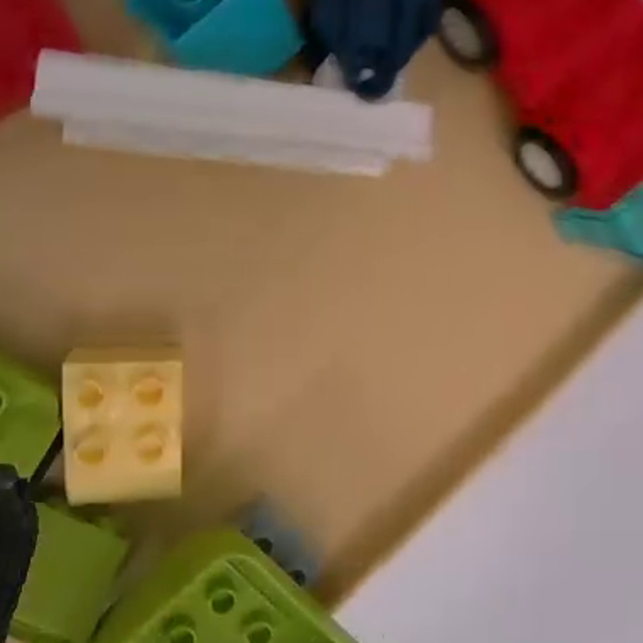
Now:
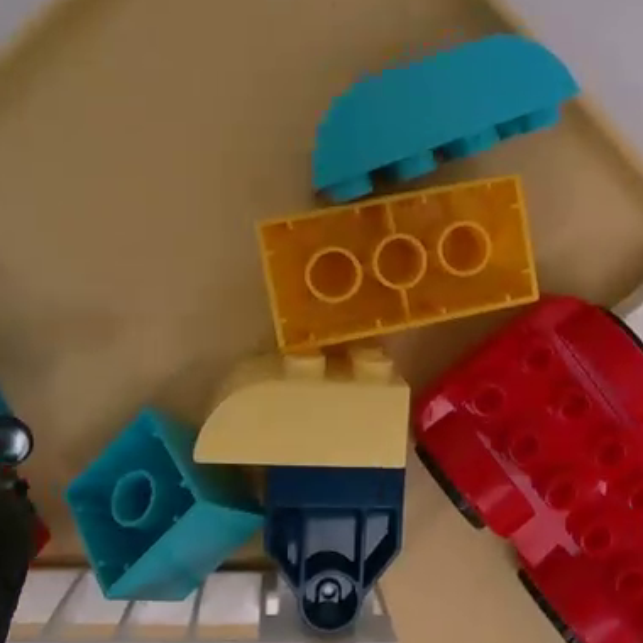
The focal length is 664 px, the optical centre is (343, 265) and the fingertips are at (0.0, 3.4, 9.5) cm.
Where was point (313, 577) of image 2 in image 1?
[358, 48]
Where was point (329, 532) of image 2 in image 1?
[371, 12]
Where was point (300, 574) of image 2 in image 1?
[347, 42]
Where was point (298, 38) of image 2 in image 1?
out of view
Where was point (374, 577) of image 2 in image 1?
[408, 54]
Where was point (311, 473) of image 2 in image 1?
out of view
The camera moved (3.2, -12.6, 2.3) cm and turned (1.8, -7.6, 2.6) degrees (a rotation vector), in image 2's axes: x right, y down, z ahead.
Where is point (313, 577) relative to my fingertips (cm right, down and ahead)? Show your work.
Same point in image 1: (358, 48)
Lens distortion: small
Without the rotation = (358, 48) rotated by (-1.8, 7.6, -2.6) degrees = (437, 66)
Disparity in y = 66 - 577 = -511 px
Pixels from centre = 66 - 265 = -199 px
Depth = (focal length * move down - pixels from centre * move ahead) / disparity = (664 * (-12.6) - (-199) * 2.3) / (-511) = (-8366.4 - (-457.7)) / (-511) = -7908.7 / (-511) = 15.5 cm
Right of the camera = (x - centre x) * depth / focal length = (313 - 343) * 15.5 / 664 = -0.7 cm
Down from the camera = (y - centre y) * depth / focal length = (577 - 265) * 15.5 / 664 = 7.3 cm
From the fingertips = (right, down, depth) - fingertips = (-0.7, 7.3, 15.5) - (0.0, 3.4, 9.5) = (-0.7, 3.9, 6.0) cm
Would the fingertips close on that exact spot? no
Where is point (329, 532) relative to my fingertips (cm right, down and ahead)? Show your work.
Same point in image 1: (371, 12)
Lens distortion: small
Without the rotation = (371, 12) rotated by (-1.8, 7.6, -2.6) degrees = (448, 29)
Disparity in y = 29 - 532 = -503 px
Pixels from centre = 29 - 265 = -236 px
Depth = (focal length * move down - pixels from centre * move ahead) / disparity = (664 * (-12.6) - (-236) * 2.3) / (-503) = (-8366.4 - (-542.8)) / (-503) = -7823.6 / (-503) = 15.6 cm
Right of the camera = (x - centre x) * depth / focal length = (329 - 343) * 15.6 / 664 = -0.3 cm
Down from the camera = (y - centre y) * depth / focal length = (532 - 265) * 15.6 / 664 = 6.3 cm
From the fingertips = (right, down, depth) - fingertips = (-0.3, 6.3, 15.6) - (0.0, 3.4, 9.5) = (-0.3, 2.9, 6.1) cm
Would the fingertips close on that exact spot? no
